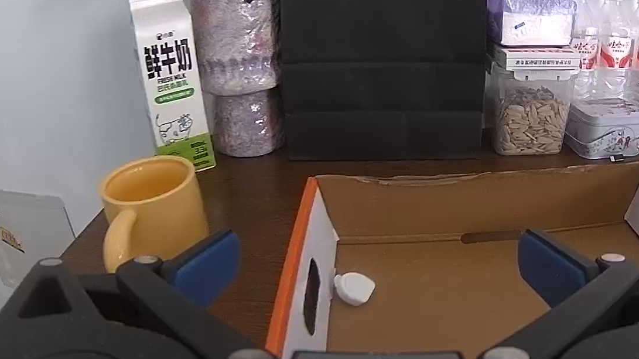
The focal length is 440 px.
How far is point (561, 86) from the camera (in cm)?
53.2
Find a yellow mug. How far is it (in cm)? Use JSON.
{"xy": [154, 209], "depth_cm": 32.3}
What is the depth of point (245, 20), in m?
0.50
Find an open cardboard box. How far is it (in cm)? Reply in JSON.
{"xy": [500, 203], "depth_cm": 38.2}
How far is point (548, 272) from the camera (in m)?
0.11
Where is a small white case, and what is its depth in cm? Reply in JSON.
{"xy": [355, 286], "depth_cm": 32.0}
